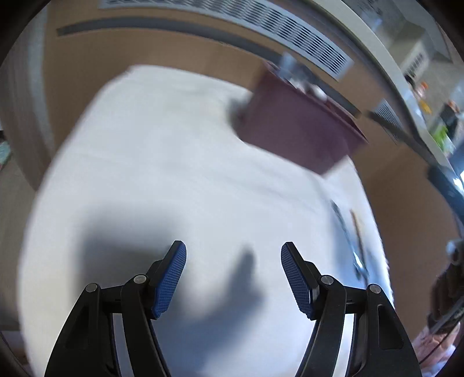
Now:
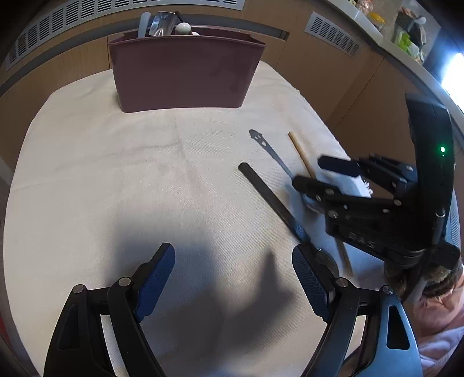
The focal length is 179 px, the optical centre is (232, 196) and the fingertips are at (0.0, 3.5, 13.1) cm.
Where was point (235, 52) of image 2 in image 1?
[342, 134]
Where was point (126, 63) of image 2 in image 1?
[276, 104]
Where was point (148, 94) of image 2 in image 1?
[272, 138]
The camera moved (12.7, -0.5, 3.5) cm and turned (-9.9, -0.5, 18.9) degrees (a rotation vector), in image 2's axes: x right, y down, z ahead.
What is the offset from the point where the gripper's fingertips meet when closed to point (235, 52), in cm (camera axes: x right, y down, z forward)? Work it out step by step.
In image 1: (342, 134)
Lens distortion: too large to triangulate
Estimated depth ~ 15.4 cm
Right of the camera ~ 0.4 cm
Down from the camera ~ -16.4 cm
Offset = (right, down, depth) - fingertips = (0.4, -16.4, 15.4) - (0.0, 3.5, 13.1) = (0.4, -19.9, 2.3) cm
Between the fingers? no
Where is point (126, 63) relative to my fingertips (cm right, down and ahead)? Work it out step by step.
In image 1: (276, 104)
Lens distortion: too large to triangulate
Estimated depth ~ 12.9 cm
Right of the camera ~ -11.7 cm
Down from the camera ~ -14.6 cm
Offset = (right, down, depth) - fingertips = (-11.7, -14.6, 12.9) - (0.0, 3.5, 13.1) = (-11.7, -18.1, -0.2) cm
Between the fingers? no
